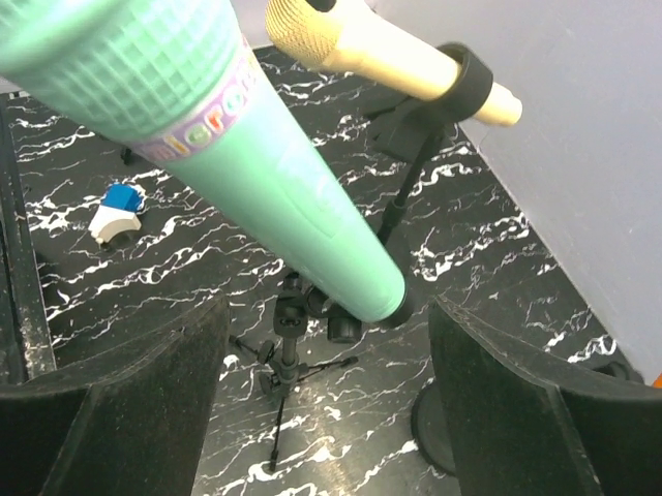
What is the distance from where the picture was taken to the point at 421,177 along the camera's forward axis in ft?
2.216

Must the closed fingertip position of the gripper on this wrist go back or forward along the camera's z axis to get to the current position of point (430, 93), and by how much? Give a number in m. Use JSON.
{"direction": "forward", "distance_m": 0.138}

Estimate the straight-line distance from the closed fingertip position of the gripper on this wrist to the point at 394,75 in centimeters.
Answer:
18.3

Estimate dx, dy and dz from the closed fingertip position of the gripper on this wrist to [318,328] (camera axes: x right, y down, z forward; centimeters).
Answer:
(-1.7, 8.2, 39.4)

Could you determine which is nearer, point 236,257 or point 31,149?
point 236,257

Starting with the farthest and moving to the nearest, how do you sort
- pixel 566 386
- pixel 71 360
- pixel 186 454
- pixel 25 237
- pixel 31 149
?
pixel 31 149
pixel 25 237
pixel 71 360
pixel 186 454
pixel 566 386

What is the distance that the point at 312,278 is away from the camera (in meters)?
0.155

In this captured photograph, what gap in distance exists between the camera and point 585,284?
603 mm

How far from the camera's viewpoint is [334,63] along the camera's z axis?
0.237m

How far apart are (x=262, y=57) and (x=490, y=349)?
0.784 m

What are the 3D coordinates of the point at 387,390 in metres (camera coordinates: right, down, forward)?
(0.071, 0.177, 0.518)

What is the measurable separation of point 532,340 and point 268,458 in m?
0.389

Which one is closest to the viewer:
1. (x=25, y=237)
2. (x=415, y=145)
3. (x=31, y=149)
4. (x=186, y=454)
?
(x=186, y=454)

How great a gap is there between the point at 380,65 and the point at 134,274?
44.2cm

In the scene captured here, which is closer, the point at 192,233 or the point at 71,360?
the point at 71,360

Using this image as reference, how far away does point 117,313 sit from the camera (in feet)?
1.707

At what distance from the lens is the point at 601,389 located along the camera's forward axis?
0.067 m

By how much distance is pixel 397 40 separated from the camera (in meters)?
0.255

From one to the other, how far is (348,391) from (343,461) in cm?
8.0

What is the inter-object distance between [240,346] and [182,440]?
428 millimetres

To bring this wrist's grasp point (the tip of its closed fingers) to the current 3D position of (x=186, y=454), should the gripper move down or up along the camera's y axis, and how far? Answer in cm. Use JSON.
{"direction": "down", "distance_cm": 3.4}

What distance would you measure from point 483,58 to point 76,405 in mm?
727

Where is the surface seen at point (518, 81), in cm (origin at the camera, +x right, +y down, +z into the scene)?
(27.9, -25.5, 59.9)

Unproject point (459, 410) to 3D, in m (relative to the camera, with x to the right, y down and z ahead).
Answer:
(0.036, 0.044, 0.113)

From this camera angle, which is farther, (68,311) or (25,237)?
(25,237)

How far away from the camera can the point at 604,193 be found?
0.533 metres

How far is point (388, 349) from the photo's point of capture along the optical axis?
541 millimetres
